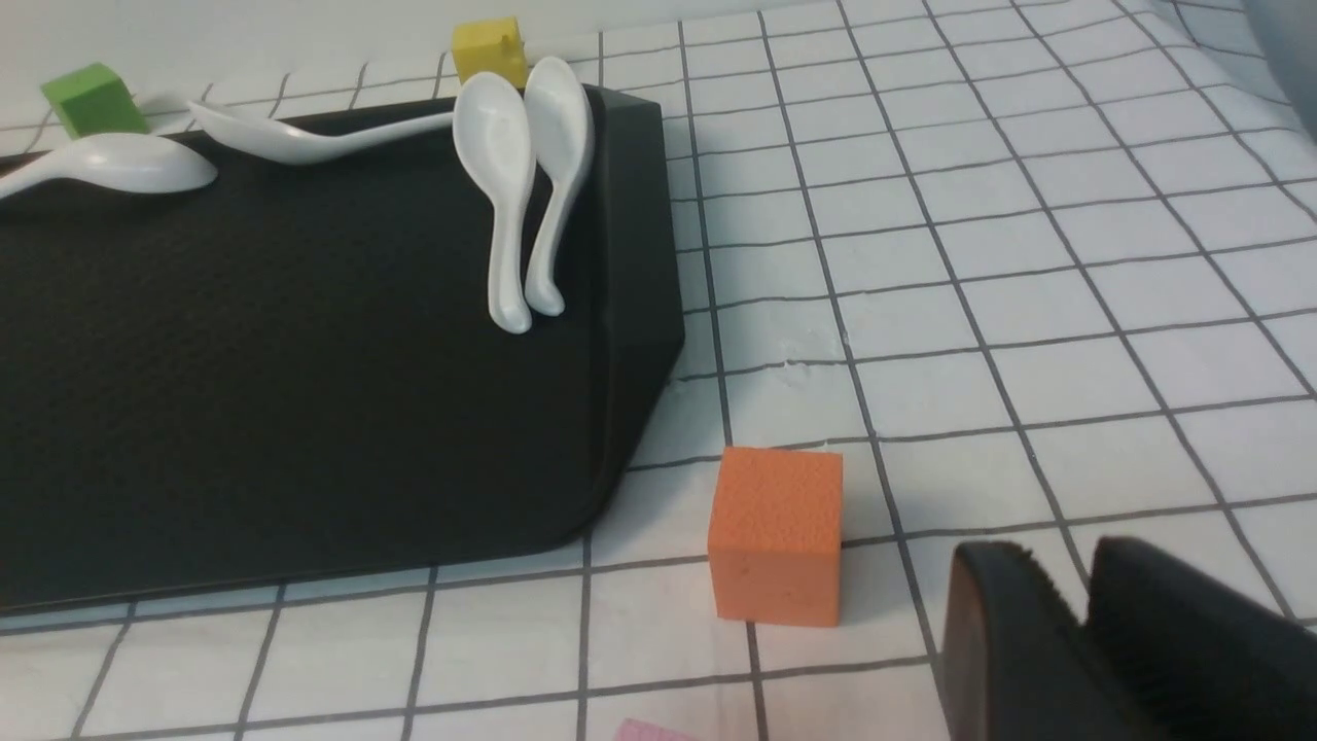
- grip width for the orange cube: 0.03 m
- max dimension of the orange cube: 0.05 m
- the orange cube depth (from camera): 0.23 m
